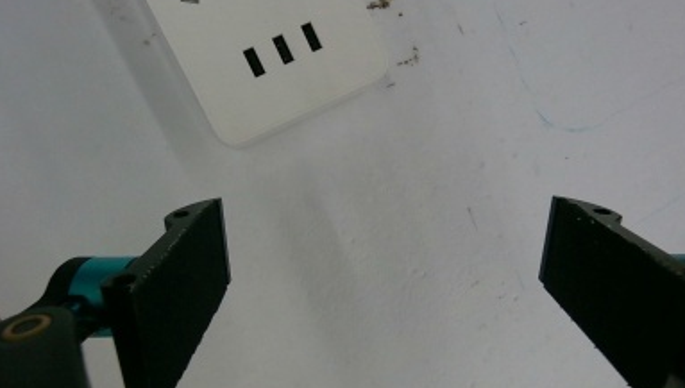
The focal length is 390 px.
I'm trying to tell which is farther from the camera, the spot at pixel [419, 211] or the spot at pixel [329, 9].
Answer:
the spot at pixel [419, 211]
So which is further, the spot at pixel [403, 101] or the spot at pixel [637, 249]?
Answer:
the spot at pixel [403, 101]
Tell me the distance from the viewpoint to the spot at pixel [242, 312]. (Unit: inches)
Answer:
roughly 8.0 in
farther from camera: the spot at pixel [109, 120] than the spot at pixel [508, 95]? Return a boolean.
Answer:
false
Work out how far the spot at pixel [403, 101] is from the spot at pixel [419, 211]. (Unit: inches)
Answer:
roughly 2.4 in
